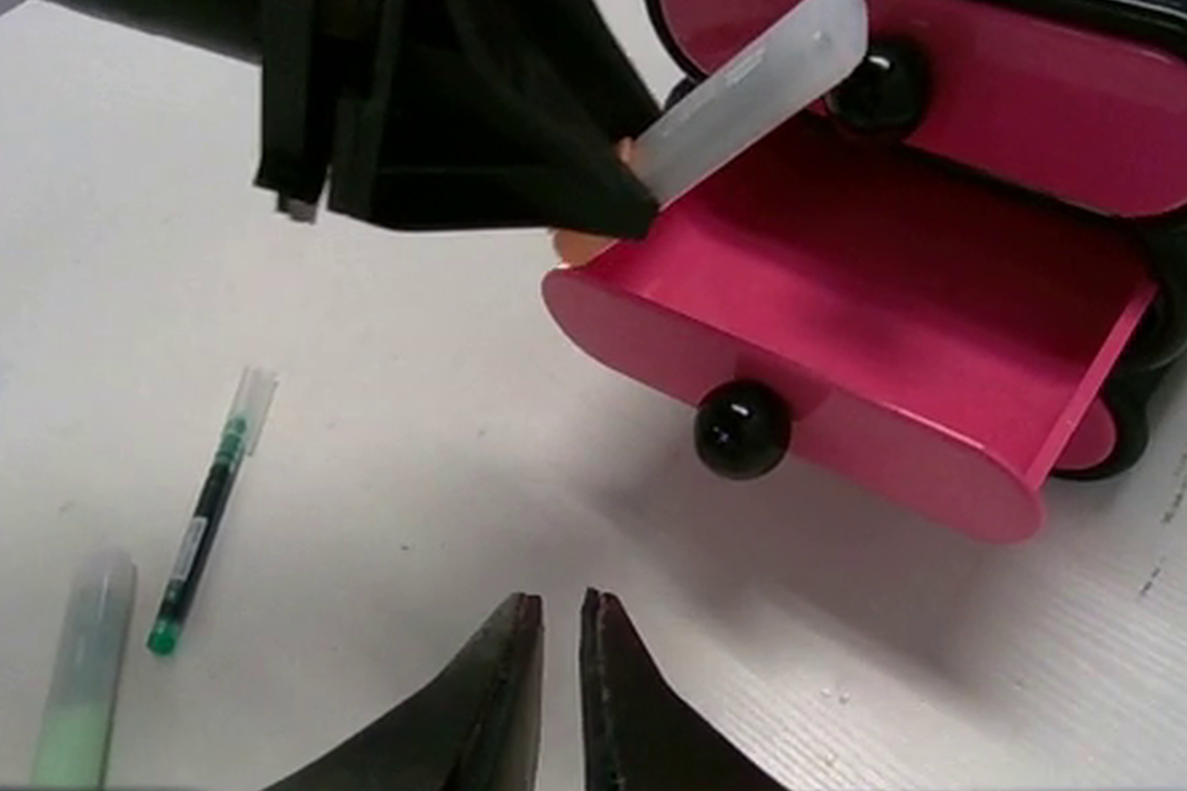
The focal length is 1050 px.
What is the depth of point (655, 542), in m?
0.40
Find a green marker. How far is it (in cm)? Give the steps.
Position in the image: (73, 752)
Opposite edges: (53, 666), (119, 677)
Size in the image = √((119 − 53)² + (677 − 666)²) = 67 px
Actual size ≈ 2.6 cm
Depth = focal length × actual size ÷ size in the image = 1050 × 2.6 ÷ 67 = 40.7 cm
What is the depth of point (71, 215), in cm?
59.1
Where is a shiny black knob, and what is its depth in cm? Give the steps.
Position in the image: (740, 419)
Opposite edges: (743, 382), (743, 478)
Size in the image = 478 − 382 = 96 px
Actual size ≈ 2.9 cm
Depth = focal length × actual size ÷ size in the image = 1050 × 2.9 ÷ 96 = 31.7 cm
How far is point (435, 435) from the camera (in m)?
0.45
